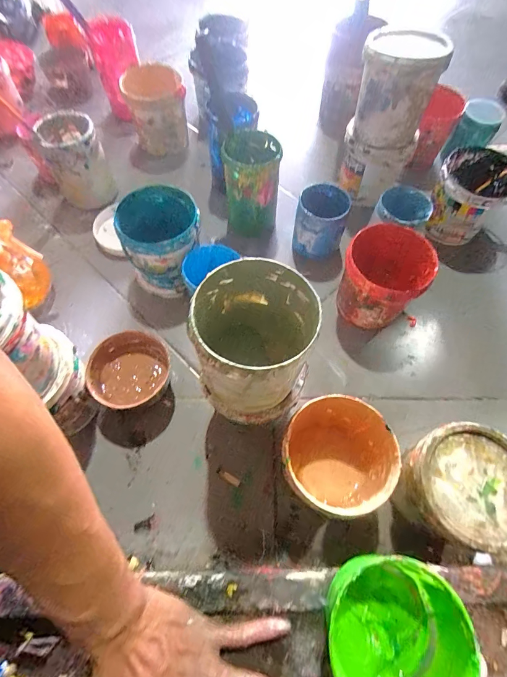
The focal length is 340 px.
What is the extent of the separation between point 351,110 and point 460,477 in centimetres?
80.0

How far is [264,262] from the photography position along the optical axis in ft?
1.07

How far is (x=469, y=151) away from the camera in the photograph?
61.2 centimetres

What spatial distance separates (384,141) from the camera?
0.58 meters

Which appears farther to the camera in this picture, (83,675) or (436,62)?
(436,62)

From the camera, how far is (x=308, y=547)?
17.19 inches

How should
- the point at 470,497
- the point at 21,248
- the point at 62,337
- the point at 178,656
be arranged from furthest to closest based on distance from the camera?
the point at 21,248, the point at 62,337, the point at 470,497, the point at 178,656

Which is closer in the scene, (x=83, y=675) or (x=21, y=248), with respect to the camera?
(x=83, y=675)

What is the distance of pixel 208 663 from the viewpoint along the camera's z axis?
11.16 inches

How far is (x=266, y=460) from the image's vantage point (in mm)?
484

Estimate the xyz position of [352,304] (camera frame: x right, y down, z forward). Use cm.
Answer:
(15.6, -5.4, 54.6)

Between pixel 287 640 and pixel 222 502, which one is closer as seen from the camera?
pixel 287 640

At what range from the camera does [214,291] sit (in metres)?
0.34

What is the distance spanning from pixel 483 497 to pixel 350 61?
81.4 centimetres

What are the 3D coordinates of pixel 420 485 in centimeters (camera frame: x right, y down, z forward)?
(17.8, 15.7, 36.7)

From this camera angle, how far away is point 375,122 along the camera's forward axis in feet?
1.83

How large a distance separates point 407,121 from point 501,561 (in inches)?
23.89

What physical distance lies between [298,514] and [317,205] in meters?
0.47

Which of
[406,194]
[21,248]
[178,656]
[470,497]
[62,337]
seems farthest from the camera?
[406,194]

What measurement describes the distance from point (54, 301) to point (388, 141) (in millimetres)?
633

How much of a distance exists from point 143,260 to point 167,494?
1.118 ft

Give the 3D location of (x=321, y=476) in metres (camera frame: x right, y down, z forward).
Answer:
(0.090, 0.184, 0.460)

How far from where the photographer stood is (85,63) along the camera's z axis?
820 mm
